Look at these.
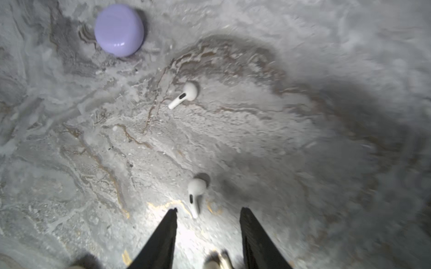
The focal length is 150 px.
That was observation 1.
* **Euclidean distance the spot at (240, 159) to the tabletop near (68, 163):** 17.8cm
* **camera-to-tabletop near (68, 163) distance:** 15.5cm
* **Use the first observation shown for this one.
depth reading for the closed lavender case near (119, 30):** 14.5cm
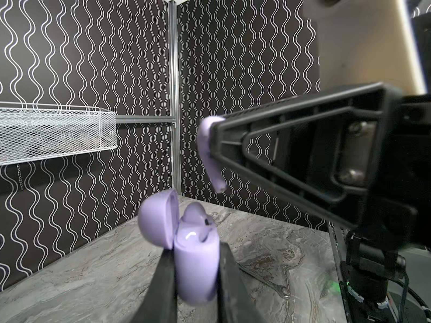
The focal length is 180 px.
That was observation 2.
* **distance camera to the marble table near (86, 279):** 45.9cm
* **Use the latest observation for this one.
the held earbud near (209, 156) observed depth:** 7.8cm
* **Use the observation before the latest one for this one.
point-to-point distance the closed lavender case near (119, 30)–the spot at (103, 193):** 15.3cm
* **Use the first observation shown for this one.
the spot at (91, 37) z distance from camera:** 16.7cm
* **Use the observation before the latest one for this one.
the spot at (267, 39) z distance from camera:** 15.5cm
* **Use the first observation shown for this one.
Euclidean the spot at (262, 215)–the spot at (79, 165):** 18.8cm
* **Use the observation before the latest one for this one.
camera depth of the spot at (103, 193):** 15.0cm
